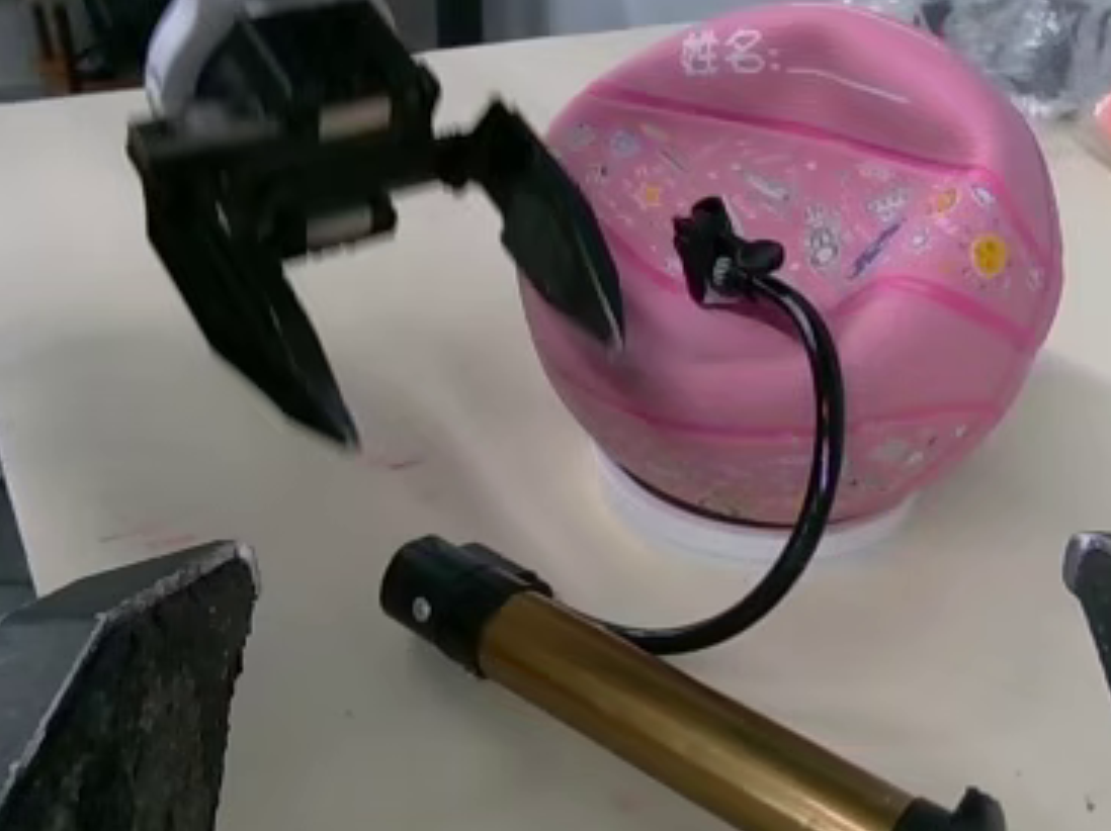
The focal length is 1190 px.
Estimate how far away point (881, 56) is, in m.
0.350
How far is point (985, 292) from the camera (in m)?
0.318
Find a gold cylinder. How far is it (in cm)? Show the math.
Pixel: (748, 768)
Opposite edges: (663, 780), (713, 693)
Span in the image = √((713 − 663)² + (780 − 693)²) = 100 px
True span ≈ 2.6 cm
Distance from the camera = focal length × true span ÷ span in the image = 1190 × 2.6 ÷ 100 = 30.9 cm
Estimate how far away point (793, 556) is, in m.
0.300
